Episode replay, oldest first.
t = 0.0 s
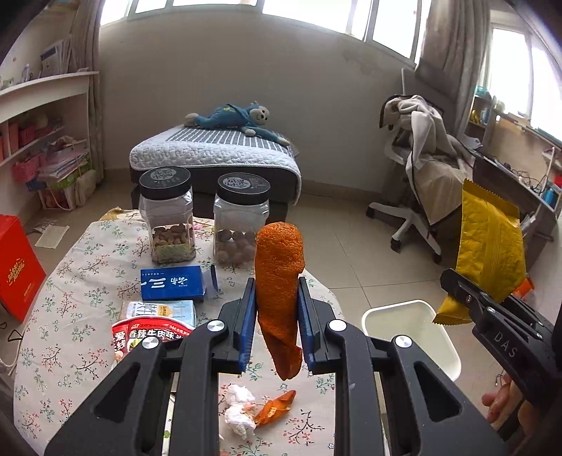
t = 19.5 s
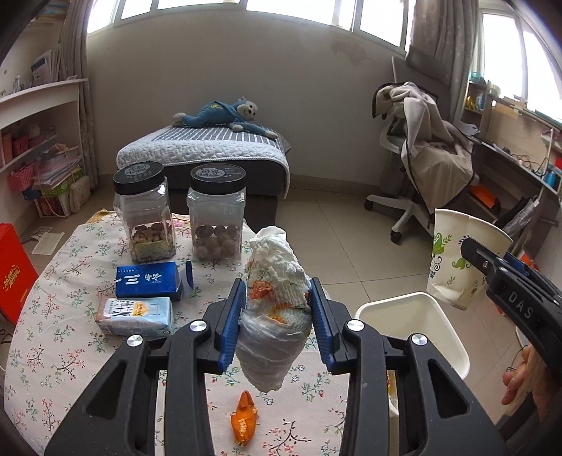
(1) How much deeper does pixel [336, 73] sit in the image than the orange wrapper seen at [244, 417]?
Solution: 76.6 cm.
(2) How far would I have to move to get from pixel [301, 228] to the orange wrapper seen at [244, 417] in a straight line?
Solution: 85.5 cm.
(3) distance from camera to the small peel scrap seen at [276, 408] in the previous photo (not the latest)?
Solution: 20.4 cm.
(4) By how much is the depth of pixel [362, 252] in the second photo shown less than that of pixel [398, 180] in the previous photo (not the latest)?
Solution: 36.2 cm.
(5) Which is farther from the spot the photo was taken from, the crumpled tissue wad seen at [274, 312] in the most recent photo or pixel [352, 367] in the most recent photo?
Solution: The crumpled tissue wad seen at [274, 312] in the most recent photo.
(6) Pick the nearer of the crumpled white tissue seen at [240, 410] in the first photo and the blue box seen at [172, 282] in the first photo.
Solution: The crumpled white tissue.
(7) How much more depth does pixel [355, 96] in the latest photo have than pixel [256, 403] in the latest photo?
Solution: 83.0 cm.
